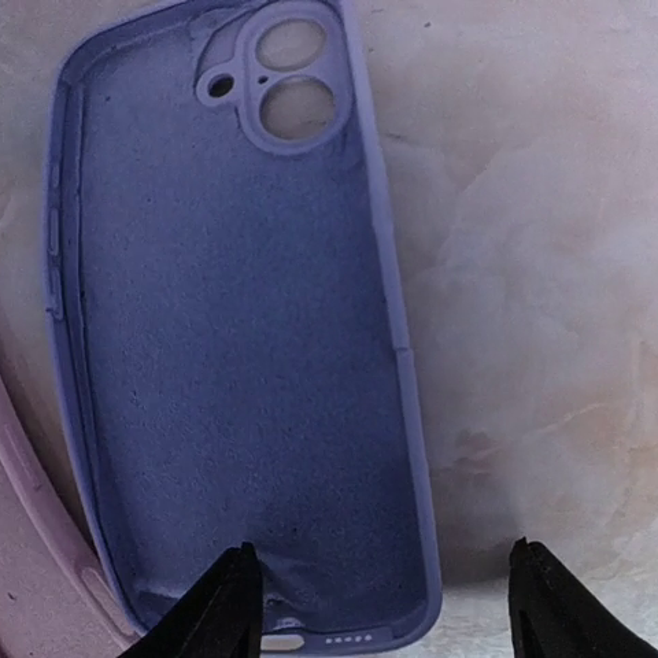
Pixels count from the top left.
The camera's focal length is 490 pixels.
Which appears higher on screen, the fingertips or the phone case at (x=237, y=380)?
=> The phone case at (x=237, y=380)
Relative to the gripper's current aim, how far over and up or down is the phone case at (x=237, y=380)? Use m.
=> Left: 0.030 meters, up: 0.035 meters
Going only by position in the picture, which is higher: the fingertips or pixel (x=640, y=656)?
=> The fingertips
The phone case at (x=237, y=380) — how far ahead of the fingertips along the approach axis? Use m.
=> 0.020 meters
